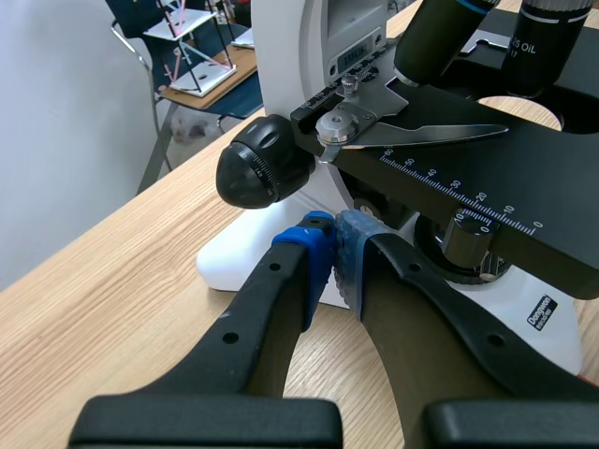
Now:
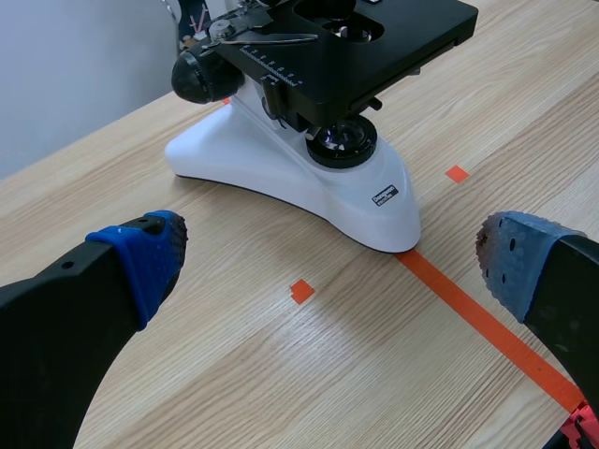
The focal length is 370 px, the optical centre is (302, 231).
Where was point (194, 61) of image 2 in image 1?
[250, 154]
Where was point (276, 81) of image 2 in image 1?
[488, 224]
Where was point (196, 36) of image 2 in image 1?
[173, 86]
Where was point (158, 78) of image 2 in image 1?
[133, 131]
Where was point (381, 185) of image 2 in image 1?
[532, 302]
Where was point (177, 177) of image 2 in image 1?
[212, 290]
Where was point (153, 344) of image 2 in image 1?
out of view
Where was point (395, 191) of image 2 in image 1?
[553, 303]
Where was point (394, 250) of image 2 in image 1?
hidden
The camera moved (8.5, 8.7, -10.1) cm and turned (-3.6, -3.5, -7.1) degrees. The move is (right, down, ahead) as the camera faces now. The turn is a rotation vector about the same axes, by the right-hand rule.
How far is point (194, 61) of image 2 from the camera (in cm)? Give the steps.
Match in image 1: (250, 154)
Lens distortion: small
With the camera's turn undone = (250, 154) rotated by (3.6, 3.5, 7.1) degrees = (284, 125)
Disparity in x = 284 − 194 = 90 px
Pixels from centre = 284 − 302 = -18 px
Depth = (focal length × move right − pixels from centre × move ahead) ÷ disparity = (370 × 8.5 − (-18) × (-10.1)) ÷ 90 = (3145 − 181.8) ÷ 90 = 2963.2 ÷ 90 = 32.9 cm
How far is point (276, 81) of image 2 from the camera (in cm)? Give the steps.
Match in image 1: (488, 224)
Lens distortion: small
With the camera's turn undone = (488, 224) rotated by (3.6, 3.5, 7.1) degrees = (518, 225)
Disparity in x = 518 − 276 = 242 px
Pixels from centre = 518 − 302 = 216 px
Depth = (focal length × move right − pixels from centre × move ahead) ÷ disparity = (370 × 8.5 − 216 × (-10.1)) ÷ 242 = (3145 − (-2181.6)) ÷ 242 = 5326.6 ÷ 242 = 22.0 cm
